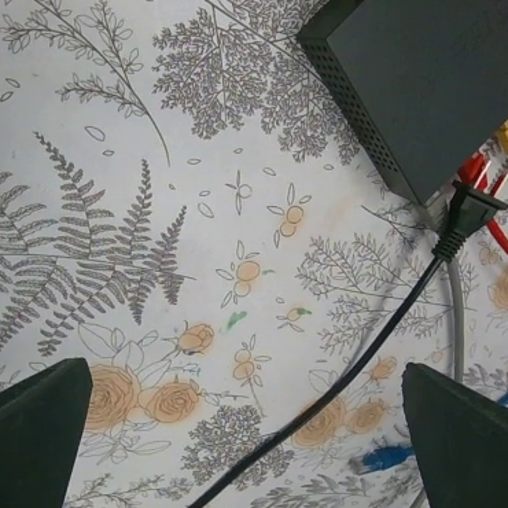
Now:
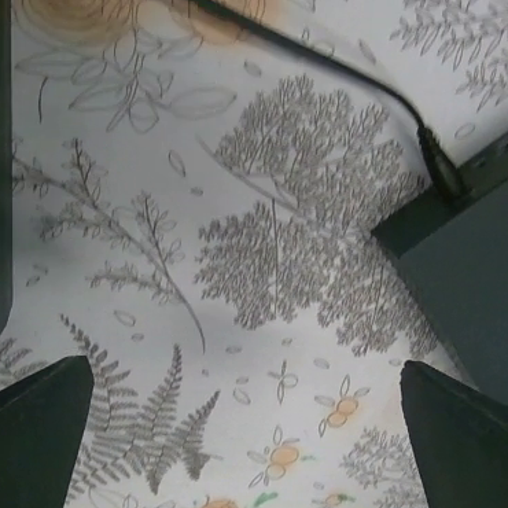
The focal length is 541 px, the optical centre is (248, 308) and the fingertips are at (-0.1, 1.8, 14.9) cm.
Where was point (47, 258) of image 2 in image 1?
[18, 71]
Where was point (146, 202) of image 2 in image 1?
[103, 10]
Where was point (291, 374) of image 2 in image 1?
[245, 184]
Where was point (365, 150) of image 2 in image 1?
out of view
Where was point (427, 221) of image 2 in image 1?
[341, 10]
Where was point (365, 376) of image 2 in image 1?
[307, 183]
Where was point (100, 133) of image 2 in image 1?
out of view
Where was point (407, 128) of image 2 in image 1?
out of view
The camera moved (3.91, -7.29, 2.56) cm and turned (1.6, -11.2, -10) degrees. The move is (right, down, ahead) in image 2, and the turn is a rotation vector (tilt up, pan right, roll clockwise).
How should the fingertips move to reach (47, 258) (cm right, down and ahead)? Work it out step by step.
In image 1: (18, 71)
Lens distortion: small
With the camera's turn undone = (18, 71) rotated by (-1.6, 11.2, 10) degrees = (176, 76)
Disparity in y = 76 − 258 = -182 px
Pixels from centre = 76 − 308 = -232 px
Depth = (focal length × move down − pixels from centre × move ahead) / disparity = (541 × (-7.29) − (-232) × 2.56) / (-182) = (-3943.89 − (-593.92)) / (-182) = -3349.97 / (-182) = 18.4 cm
Right of the camera = (x − centre x) × depth / focal length = (47 − 248) × 18.4 / 541 = -6.8 cm
Down from the camera = (y − centre y) × depth / focal length = (258 − 308) × 18.4 / 541 = -1.7 cm
Offset = (right, down, depth) − fingertips = (-6.8, -1.7, 18.4) − (-0.1, 1.8, 14.9) = (-6.7, -3.5, 3.5) cm
Between the fingers? no
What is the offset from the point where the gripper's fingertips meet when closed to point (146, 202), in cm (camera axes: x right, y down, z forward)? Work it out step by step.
In image 1: (103, 10)
Lens distortion: small
With the camera's turn undone = (103, 10) rotated by (-1.6, 11.2, 10) degrees = (263, 25)
Disparity in y = 25 − 202 = -177 px
Pixels from centre = 25 − 308 = -283 px
Depth = (focal length × move down − pixels from centre × move ahead) / disparity = (541 × (-7.29) − (-283) × 2.56) / (-177) = (-3943.89 − (-724.48)) / (-177) = -3219.41 / (-177) = 18.2 cm
Right of the camera = (x − centre x) × depth / focal length = (146 − 248) × 18.2 / 541 = -3.4 cm
Down from the camera = (y − centre y) × depth / focal length = (202 − 308) × 18.2 / 541 = -3.6 cm
Offset = (right, down, depth) − fingertips = (-3.4, -3.6, 18.2) − (-0.1, 1.8, 14.9) = (-3.3, -5.4, 3.3) cm
Between the fingers? no
